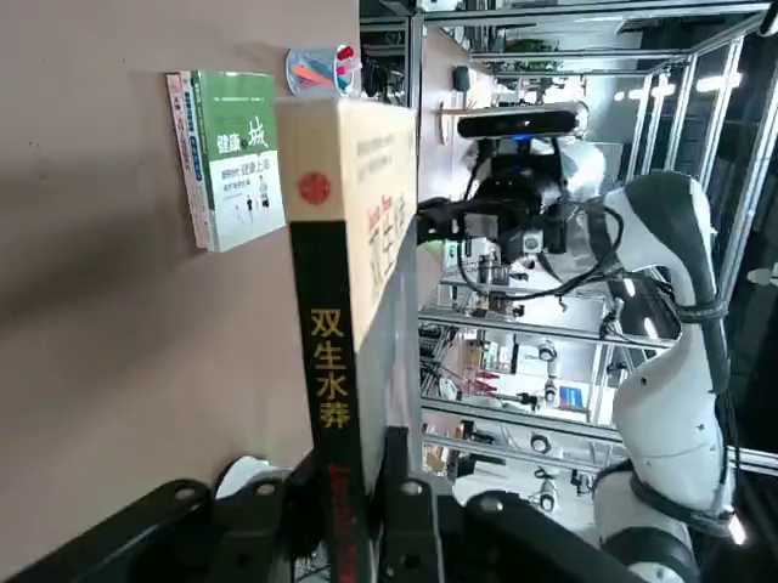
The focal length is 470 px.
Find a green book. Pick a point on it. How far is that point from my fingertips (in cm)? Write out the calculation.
Where the fingertips would meet: at (366, 451), depth ≈ 15.6 cm
Green book: at (234, 102), depth ≈ 65.3 cm
Ahead = object depth - fingertip depth = 65.3 - 15.6 = 49.7 cm
Right of the fingertips ≈ -21.1 cm
Down from the fingertips ≈ -32.3 cm
Distance = sqrt(ahead^2 + right^2 + down^2) = sqrt(49.7^2 + (-21.1)^2 + (-32.3)^2) = 62.9 cm
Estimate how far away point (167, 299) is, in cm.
63.8
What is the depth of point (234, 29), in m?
0.706
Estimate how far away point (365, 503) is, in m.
0.107
